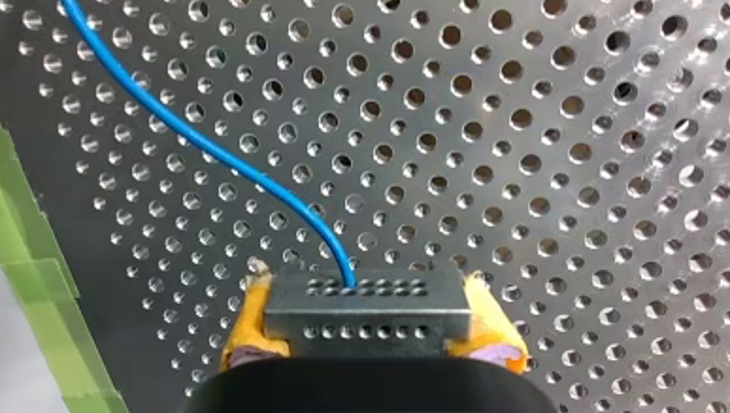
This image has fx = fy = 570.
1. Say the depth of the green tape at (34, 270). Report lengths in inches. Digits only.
12.5
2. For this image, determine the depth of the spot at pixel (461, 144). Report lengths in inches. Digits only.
9.8
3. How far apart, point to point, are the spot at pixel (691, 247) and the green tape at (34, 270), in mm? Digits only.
333
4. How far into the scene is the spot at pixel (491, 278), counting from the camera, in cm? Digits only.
27.0
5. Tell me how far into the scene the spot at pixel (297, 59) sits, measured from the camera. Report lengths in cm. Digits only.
24.7
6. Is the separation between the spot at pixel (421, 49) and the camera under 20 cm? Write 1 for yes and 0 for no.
0
